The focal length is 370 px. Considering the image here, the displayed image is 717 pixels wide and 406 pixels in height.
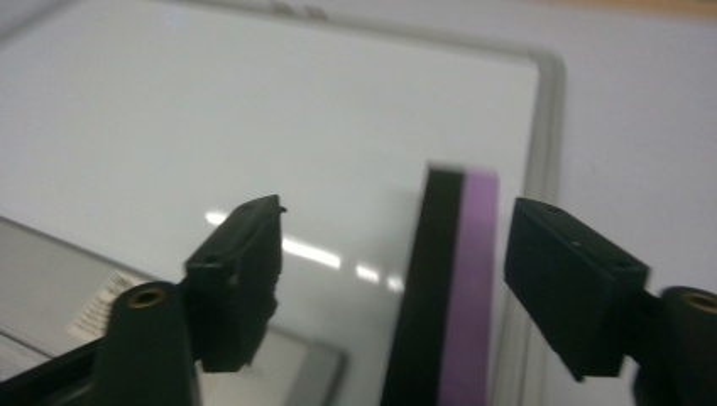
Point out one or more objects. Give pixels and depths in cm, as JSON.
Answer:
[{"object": "purple-and-black eraser", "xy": [454, 286], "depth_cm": 11.6}]

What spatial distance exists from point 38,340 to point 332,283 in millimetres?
129

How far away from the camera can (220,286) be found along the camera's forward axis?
0.219ft

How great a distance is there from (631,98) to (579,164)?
83 millimetres

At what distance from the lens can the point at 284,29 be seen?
0.304 metres

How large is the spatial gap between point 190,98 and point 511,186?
21.9cm

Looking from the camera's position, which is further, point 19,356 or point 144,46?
point 144,46

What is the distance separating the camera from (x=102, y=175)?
22.0 centimetres

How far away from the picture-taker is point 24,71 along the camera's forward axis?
0.936 ft

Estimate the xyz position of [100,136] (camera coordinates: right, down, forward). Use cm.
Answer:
(-16.9, -4.4, 23.9)

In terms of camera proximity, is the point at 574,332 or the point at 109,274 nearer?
the point at 574,332

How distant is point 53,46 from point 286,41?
197 millimetres

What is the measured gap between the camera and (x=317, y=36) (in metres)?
0.296

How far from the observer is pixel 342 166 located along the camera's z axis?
0.712 ft

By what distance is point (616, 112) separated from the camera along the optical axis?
248 millimetres

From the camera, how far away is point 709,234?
0.193 meters

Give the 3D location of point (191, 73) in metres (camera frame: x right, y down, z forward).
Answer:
(-0.124, -0.097, 0.274)

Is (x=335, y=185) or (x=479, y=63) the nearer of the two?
(x=335, y=185)
